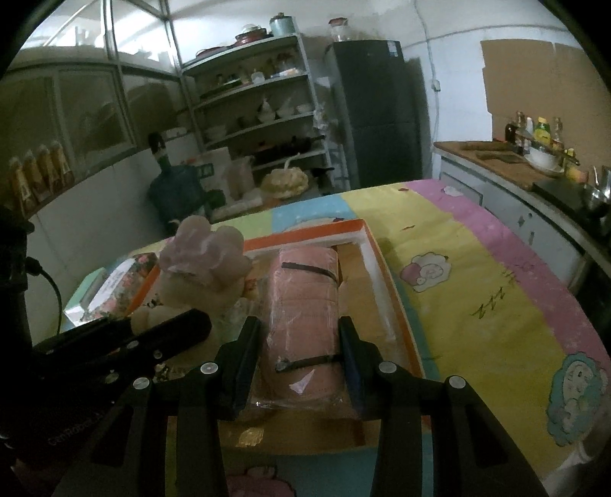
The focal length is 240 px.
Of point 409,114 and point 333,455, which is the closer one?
point 333,455

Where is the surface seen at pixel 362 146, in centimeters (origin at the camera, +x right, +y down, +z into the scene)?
(47.3, -88.4, 162.5)

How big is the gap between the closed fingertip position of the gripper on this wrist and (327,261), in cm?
4.1

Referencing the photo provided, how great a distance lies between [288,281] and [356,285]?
0.116 metres

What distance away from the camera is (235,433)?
0.435 ft

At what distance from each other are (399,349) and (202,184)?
1.344 m

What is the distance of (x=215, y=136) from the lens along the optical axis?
166.0cm

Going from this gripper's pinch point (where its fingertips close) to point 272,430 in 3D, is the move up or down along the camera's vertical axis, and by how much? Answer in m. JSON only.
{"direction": "down", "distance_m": 0.082}

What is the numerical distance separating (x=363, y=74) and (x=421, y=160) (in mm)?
908

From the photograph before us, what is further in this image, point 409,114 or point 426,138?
point 426,138

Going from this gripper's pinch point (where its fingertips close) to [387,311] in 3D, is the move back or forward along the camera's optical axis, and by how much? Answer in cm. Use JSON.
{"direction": "forward", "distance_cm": 5.5}

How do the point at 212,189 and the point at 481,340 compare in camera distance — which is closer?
the point at 481,340

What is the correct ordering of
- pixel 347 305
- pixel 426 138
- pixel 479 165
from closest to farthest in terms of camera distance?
pixel 347 305
pixel 479 165
pixel 426 138

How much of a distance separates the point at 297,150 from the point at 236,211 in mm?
1113

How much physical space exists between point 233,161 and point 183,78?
1.137 meters

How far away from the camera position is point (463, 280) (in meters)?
0.194

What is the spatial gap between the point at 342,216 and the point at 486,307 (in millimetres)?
244

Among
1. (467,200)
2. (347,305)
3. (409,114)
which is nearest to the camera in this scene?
(347,305)

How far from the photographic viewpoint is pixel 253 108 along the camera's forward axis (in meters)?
1.717

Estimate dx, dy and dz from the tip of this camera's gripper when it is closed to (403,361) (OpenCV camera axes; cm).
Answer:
(7.0, 3.3, 1.2)

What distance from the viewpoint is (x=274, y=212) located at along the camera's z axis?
42.5 centimetres

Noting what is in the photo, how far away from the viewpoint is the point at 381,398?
67 mm

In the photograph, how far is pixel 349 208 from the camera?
371 mm

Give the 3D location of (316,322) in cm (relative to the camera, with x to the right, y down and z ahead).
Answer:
(0.7, 2.9, 10.9)

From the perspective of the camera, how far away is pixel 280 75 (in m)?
1.477

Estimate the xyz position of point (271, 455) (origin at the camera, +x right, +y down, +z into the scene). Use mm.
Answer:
(-20, 131, 118)

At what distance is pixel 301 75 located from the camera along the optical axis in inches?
56.36
